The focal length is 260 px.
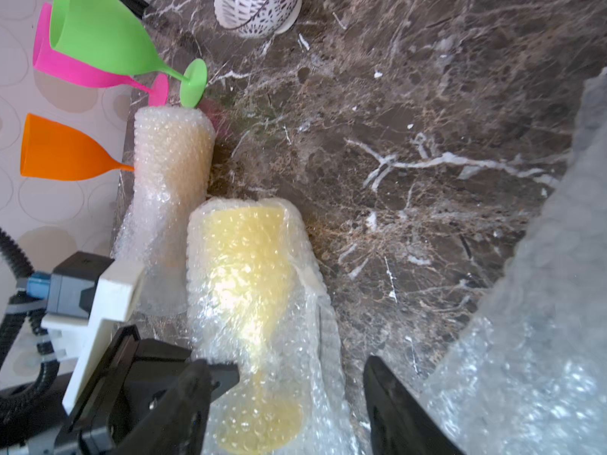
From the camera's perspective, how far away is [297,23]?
28.6 centimetres

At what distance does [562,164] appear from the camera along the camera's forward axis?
16.4 cm

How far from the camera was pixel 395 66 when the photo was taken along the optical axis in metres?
0.223

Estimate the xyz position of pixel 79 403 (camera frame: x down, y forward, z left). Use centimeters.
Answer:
(10.5, 15.3, 14.3)

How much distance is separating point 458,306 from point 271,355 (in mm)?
142

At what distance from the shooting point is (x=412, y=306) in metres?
0.202

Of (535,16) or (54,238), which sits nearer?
(535,16)

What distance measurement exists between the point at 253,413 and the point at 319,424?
56 mm

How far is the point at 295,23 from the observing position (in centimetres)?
28.7

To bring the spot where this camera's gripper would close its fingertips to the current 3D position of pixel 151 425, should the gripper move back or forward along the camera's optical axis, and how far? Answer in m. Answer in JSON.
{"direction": "back", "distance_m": 0.033}

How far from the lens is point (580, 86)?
0.533ft

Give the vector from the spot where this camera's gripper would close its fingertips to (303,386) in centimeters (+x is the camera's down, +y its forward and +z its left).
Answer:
(7.1, 11.5, -0.6)

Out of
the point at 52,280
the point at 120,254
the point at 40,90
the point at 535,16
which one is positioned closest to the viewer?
the point at 52,280

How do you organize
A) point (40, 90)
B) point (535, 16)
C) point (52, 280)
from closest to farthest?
1. point (52, 280)
2. point (535, 16)
3. point (40, 90)

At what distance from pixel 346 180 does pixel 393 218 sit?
5.5 cm

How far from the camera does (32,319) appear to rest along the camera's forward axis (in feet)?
0.486

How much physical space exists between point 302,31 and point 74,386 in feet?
1.163

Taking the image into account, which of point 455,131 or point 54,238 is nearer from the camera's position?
point 455,131

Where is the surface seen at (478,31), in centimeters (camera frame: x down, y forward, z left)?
(-13.2, 19.2, -12.5)

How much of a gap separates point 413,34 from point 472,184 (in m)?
0.127

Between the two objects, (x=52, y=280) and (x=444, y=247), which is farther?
(x=444, y=247)

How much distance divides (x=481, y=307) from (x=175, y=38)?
57.4 cm

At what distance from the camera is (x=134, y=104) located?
524 mm

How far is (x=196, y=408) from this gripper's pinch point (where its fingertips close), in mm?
32

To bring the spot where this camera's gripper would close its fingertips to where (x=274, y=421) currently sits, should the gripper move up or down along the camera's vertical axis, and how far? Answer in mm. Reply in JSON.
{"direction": "down", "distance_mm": 92}

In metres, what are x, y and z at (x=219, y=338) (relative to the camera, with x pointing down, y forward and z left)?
(0.083, 0.202, 0.068)

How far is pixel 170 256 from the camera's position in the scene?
29.8cm
